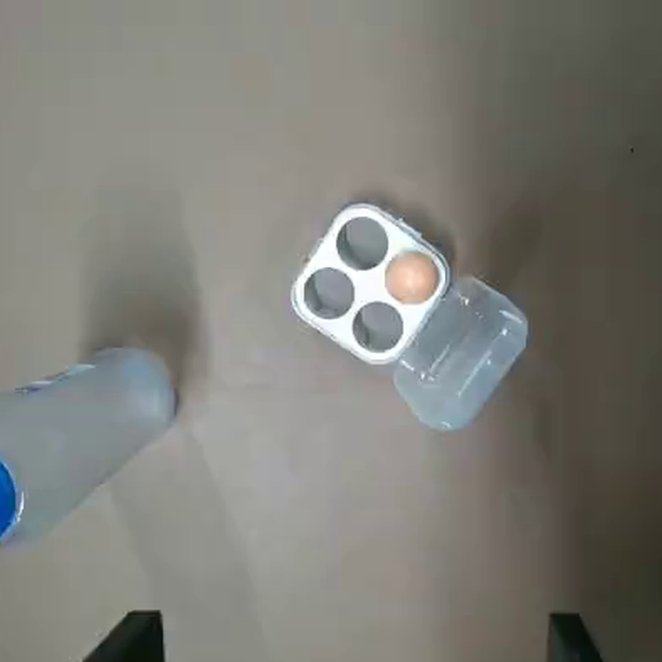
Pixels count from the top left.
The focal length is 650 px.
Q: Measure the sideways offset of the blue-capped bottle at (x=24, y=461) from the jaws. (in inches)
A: 8 in left
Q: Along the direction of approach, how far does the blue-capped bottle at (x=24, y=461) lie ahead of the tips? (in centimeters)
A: 19 cm
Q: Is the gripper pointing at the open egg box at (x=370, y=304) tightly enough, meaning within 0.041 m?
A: no
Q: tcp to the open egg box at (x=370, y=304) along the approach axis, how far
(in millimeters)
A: 382 mm
